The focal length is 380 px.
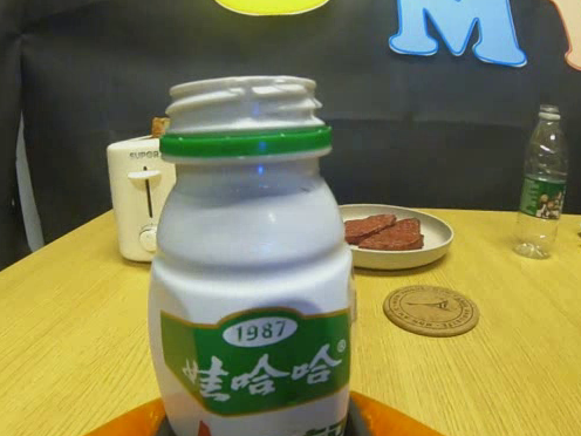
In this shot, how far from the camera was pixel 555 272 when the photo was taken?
37.0cm

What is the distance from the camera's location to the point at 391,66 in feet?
2.305

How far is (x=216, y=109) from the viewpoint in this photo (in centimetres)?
7.9

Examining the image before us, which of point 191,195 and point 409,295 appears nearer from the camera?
point 191,195

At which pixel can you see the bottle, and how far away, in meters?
[252,305], 0.079 meters

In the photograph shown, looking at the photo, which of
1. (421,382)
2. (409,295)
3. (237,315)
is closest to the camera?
(237,315)

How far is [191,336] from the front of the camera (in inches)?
3.15

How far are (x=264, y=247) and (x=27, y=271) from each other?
43.9 centimetres

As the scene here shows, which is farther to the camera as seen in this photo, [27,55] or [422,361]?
[27,55]

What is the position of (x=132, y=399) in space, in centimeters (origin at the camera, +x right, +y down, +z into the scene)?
(-10.2, 13.5, 20.4)

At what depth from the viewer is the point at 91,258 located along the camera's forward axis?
41.4 cm

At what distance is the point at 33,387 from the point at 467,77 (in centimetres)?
89.9

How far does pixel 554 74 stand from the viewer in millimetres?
668

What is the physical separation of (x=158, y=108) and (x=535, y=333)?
0.787 metres

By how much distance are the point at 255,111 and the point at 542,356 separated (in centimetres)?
29.7

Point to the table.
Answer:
(0, 363)

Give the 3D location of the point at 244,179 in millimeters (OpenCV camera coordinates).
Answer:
(-10, -9, 80)

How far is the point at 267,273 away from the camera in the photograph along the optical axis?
0.080 m

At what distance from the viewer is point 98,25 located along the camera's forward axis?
67.6cm

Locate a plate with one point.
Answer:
(436,242)
